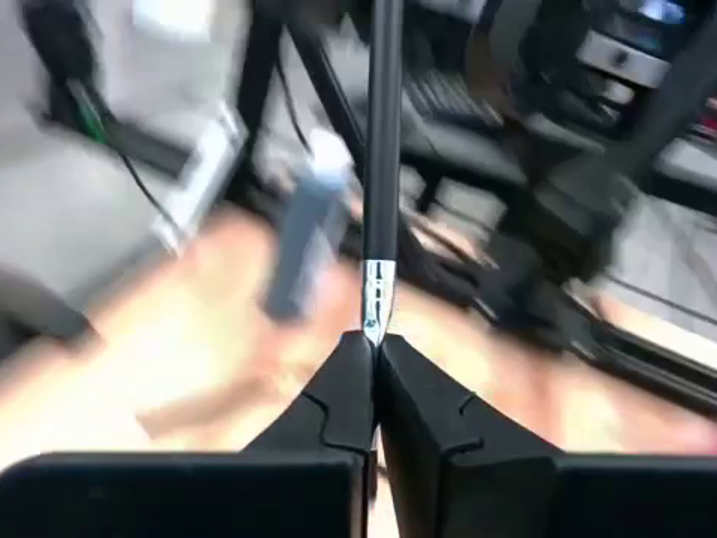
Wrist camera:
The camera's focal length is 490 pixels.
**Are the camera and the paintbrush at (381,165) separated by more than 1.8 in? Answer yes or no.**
yes

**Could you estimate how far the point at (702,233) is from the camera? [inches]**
Around 155.2 in.

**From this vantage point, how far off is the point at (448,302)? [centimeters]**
Looks like 54.8 cm.

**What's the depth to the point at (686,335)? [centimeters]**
66.4 cm.

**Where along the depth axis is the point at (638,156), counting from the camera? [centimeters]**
It's about 43.6 cm away.

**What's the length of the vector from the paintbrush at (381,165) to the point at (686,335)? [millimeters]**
Best guess: 708 mm.

